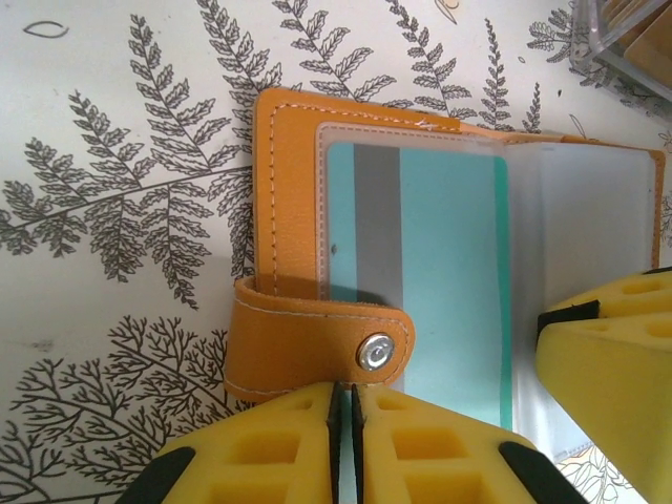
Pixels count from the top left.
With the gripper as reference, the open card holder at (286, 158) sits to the left.
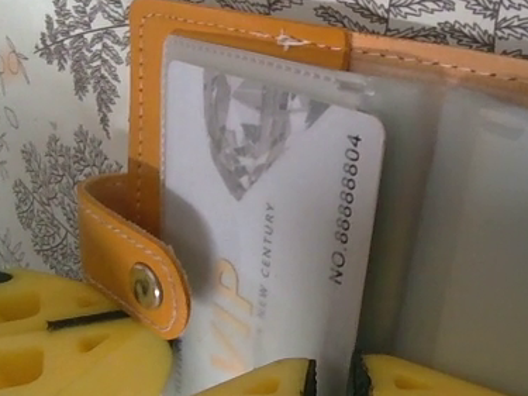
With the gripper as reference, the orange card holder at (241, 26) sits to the left.
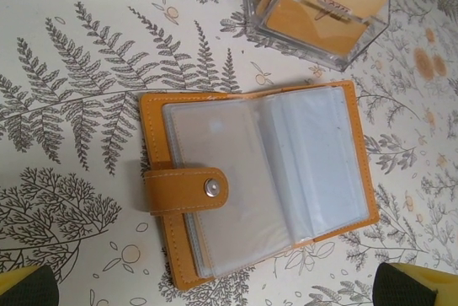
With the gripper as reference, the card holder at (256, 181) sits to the right.
